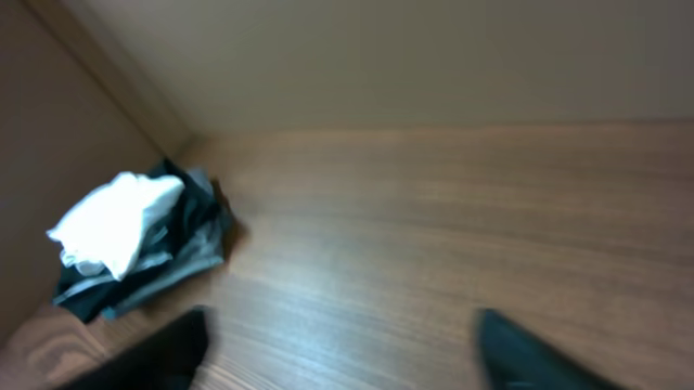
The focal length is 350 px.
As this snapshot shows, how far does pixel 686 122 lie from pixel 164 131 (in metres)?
1.094

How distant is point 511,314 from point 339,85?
1.587 feet

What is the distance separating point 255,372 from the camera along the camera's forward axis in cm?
47.4

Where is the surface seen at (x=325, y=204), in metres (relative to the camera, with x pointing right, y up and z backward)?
(-0.032, -0.018, -0.636)

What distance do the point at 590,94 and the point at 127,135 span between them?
99.1cm

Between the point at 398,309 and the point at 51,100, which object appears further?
the point at 51,100

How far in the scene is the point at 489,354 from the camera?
0.282 feet

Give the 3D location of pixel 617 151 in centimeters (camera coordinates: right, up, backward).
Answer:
(38.4, 6.0, -48.8)

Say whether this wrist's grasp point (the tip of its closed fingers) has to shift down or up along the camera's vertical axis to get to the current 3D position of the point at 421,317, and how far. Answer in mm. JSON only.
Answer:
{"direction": "down", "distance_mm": 121}

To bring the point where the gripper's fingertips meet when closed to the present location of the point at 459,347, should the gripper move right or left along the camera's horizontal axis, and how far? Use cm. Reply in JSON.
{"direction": "right", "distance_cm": 13.3}

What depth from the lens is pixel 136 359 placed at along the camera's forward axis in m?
0.062

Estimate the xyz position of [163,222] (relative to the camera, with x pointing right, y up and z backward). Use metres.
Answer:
(-0.313, -0.050, -0.608)

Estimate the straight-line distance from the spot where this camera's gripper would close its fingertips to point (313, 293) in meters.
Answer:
0.445

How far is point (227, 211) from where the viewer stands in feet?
2.306

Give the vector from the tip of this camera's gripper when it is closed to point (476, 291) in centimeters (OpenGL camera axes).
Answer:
(16.5, -8.7, -34.0)

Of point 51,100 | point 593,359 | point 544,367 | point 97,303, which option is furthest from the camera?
point 51,100

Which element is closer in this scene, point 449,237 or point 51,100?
point 449,237

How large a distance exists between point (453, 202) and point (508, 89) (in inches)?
7.72

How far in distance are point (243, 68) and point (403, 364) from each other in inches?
25.13

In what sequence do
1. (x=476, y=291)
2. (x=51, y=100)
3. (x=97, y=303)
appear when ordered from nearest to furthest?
(x=476, y=291) → (x=97, y=303) → (x=51, y=100)

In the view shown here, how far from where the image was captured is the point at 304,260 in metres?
0.571

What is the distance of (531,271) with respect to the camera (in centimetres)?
42.7

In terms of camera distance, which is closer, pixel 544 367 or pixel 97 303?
pixel 544 367

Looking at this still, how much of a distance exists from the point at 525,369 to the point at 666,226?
47.3cm

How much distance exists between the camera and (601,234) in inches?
16.69

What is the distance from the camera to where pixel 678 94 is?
17.95 inches

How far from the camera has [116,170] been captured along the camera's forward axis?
0.880 meters
